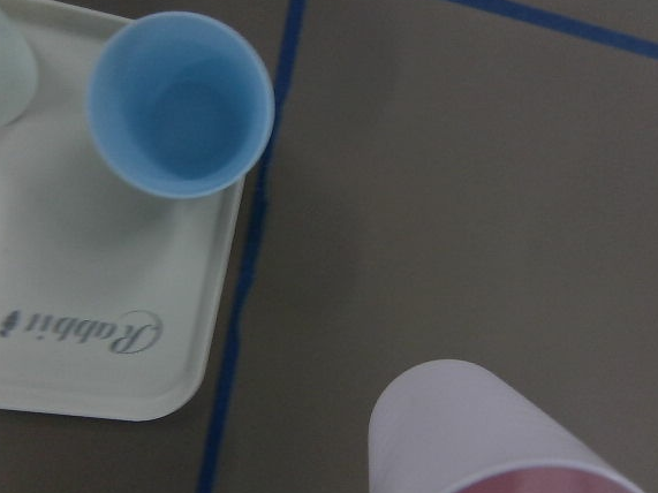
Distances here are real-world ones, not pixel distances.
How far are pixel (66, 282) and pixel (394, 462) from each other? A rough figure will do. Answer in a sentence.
The distance separating pixel (66, 282) and pixel (394, 462) is roughly 233 millimeters.
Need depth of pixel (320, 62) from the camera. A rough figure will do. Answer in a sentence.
Relative to the camera, pixel (320, 62) sits at a depth of 321 millimeters.
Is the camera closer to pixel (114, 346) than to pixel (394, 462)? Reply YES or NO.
NO
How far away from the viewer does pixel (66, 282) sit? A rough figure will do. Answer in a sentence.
Relative to the camera, pixel (66, 282) sits at a depth of 310 millimeters.
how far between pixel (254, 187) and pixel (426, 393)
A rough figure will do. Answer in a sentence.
The distance separating pixel (254, 187) and pixel (426, 393) is roughly 185 millimeters.
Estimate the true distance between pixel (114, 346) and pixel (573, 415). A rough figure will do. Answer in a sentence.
Pixel (114, 346) and pixel (573, 415) sit about 321 millimeters from each other.
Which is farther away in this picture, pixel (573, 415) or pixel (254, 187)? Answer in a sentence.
Of pixel (573, 415) and pixel (254, 187), the more remote from the camera is pixel (573, 415).
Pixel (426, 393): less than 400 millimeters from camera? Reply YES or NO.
YES
